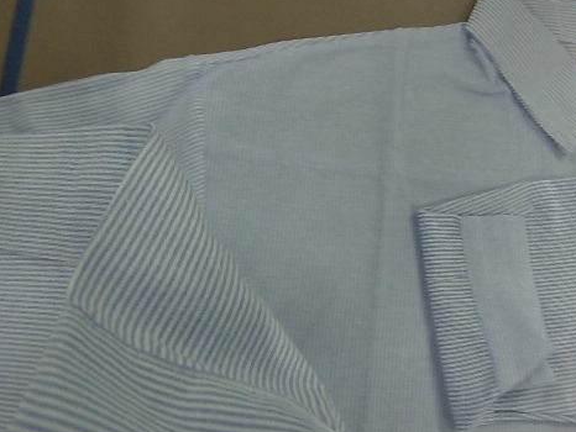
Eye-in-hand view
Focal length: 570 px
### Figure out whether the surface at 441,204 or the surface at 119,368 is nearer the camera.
Looking at the surface at 119,368 and the surface at 441,204, the camera sits closer to the surface at 119,368.

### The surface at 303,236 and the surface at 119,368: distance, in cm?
The Euclidean distance from the surface at 303,236 to the surface at 119,368 measures 16.6 centimeters.

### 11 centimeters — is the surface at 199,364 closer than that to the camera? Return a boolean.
false

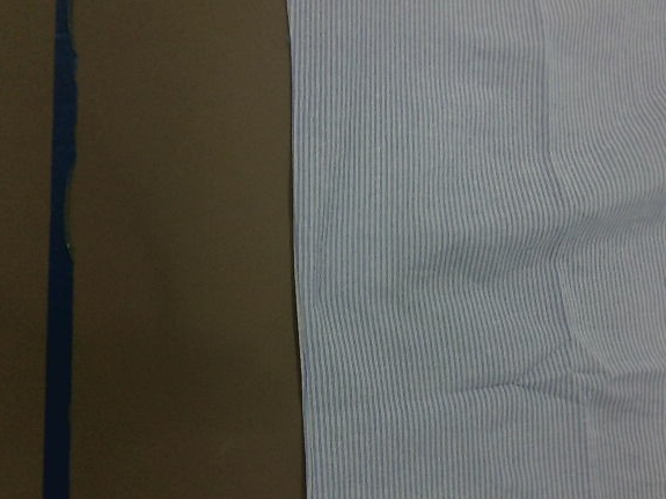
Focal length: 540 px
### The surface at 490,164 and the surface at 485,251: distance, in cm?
The Euclidean distance from the surface at 490,164 to the surface at 485,251 measures 4.4 centimeters.

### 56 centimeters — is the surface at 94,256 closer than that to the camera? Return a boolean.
true

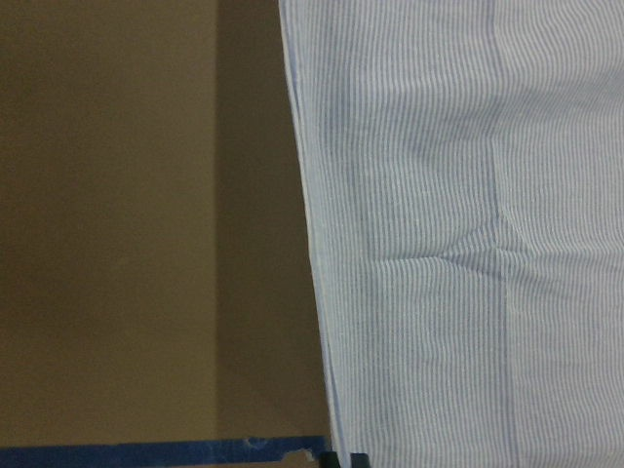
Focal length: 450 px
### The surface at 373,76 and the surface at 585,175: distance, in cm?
The Euclidean distance from the surface at 373,76 to the surface at 585,175 measures 12.3 centimeters.

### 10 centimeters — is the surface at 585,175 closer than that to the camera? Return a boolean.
false

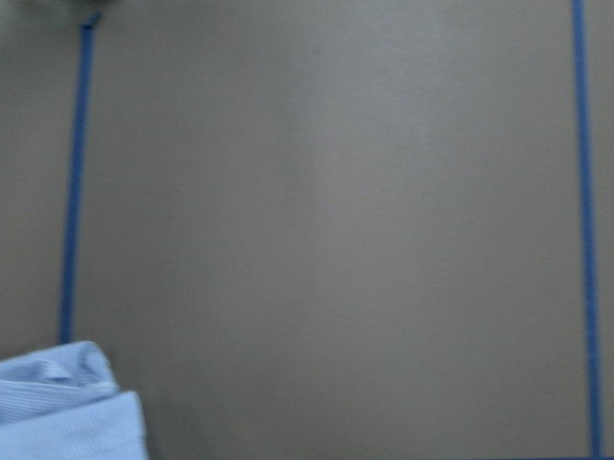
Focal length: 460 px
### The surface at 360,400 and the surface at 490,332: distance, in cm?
The Euclidean distance from the surface at 360,400 to the surface at 490,332 measures 10.9 centimeters.

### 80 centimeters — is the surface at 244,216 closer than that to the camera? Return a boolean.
true

